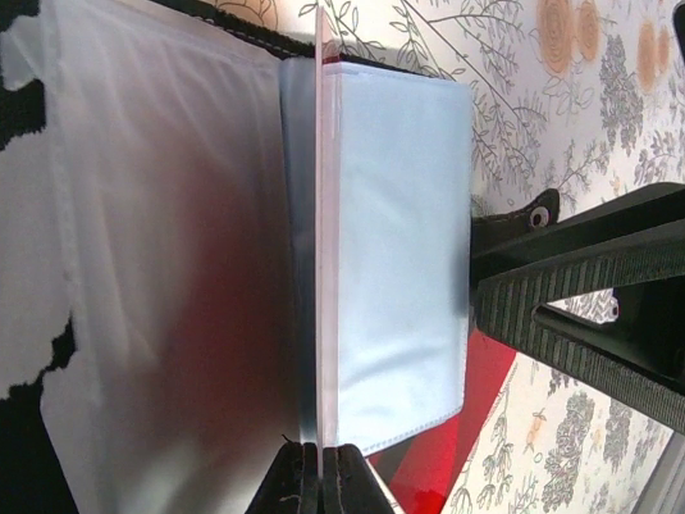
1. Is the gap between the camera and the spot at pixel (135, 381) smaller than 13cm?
Yes.
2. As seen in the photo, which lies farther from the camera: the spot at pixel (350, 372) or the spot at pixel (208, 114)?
The spot at pixel (350, 372).
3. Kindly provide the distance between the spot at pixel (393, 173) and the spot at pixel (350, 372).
4.9cm.
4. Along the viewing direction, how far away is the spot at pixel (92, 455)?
9.4cm.
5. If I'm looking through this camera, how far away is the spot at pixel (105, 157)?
9.2cm.
